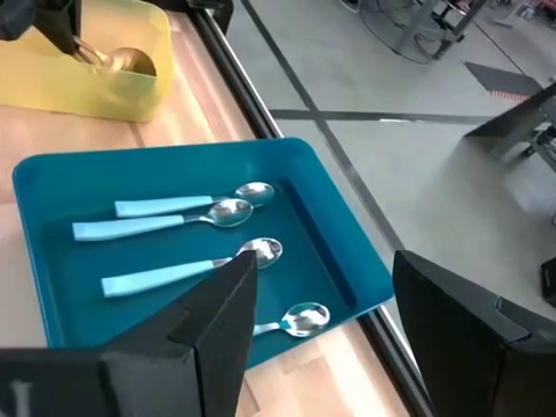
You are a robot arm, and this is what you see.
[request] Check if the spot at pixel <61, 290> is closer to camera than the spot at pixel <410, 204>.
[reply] Yes
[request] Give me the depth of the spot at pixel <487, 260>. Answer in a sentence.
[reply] Looking through the camera, the spot at pixel <487, 260> is about 1.90 m away.
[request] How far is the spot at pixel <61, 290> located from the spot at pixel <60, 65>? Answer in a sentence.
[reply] Taking depth into account, the spot at pixel <61, 290> and the spot at pixel <60, 65> are 0.19 m apart.
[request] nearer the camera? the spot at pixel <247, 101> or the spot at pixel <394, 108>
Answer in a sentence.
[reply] Measured from the camera, the closer of the spot at pixel <247, 101> and the spot at pixel <394, 108> is the spot at pixel <247, 101>.
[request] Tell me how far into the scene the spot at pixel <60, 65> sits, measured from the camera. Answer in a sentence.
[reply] The camera sees the spot at pixel <60, 65> at a depth of 0.33 m.
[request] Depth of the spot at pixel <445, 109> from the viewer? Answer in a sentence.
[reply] The distance between the lens and the spot at pixel <445, 109> is 2.71 m.
